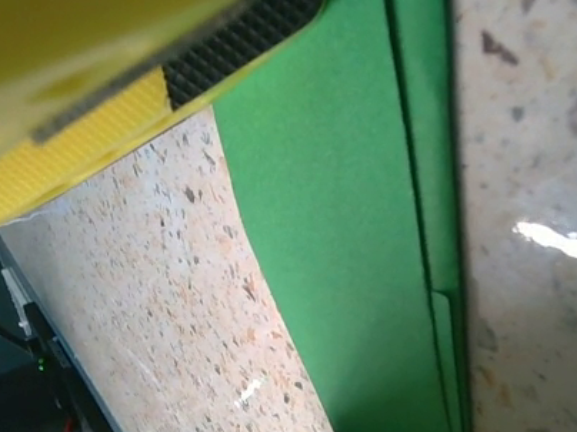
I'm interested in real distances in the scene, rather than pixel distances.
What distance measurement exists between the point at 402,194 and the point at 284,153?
21 mm

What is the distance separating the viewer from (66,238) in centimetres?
25.6

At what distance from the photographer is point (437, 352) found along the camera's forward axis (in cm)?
6.3

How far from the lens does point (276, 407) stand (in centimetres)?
11.2

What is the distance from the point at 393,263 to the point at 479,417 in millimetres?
21

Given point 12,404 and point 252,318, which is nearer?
point 252,318

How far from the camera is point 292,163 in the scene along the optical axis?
7.5 centimetres

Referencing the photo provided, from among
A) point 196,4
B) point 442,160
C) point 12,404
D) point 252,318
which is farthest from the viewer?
point 12,404

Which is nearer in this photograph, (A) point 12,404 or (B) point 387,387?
(B) point 387,387

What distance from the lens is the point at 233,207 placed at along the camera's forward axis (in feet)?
0.328

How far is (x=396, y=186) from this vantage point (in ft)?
0.195

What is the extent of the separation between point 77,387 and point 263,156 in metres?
0.362

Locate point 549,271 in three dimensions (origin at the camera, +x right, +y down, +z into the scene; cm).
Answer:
(2.4, 0.5, 4.9)

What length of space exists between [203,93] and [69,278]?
249mm

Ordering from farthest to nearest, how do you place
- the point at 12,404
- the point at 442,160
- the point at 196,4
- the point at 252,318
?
1. the point at 12,404
2. the point at 252,318
3. the point at 442,160
4. the point at 196,4

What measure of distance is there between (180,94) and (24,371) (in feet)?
1.375

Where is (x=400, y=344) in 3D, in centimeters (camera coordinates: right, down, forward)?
(1.4, 1.6, 6.7)

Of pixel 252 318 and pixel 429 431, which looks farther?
pixel 252 318

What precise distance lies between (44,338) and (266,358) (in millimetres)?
397

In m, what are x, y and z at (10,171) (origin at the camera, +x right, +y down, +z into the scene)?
(-0.034, -0.005, 0.071)

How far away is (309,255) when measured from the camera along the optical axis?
0.079 metres

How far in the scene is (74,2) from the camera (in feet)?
0.097

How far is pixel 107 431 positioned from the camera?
0.355 metres
